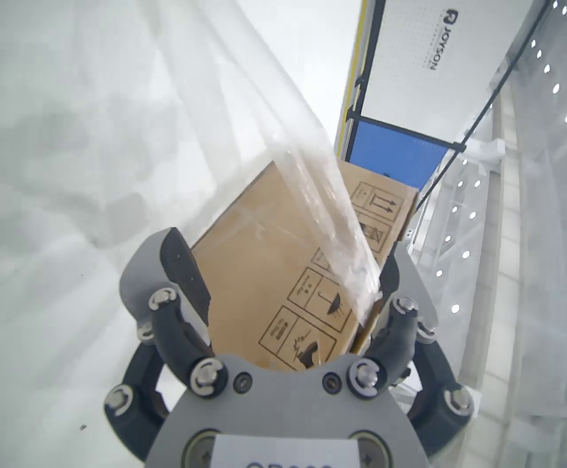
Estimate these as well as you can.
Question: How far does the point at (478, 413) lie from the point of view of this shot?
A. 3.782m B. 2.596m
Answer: A.

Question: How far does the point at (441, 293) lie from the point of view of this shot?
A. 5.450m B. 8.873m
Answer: A.

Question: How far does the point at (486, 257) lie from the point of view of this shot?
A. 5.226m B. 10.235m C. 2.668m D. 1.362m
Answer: A.

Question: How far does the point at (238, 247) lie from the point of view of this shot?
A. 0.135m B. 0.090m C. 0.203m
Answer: C.

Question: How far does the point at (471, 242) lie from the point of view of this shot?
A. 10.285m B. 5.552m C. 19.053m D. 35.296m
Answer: B.

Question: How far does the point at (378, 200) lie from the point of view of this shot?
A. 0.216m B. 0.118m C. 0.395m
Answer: A.

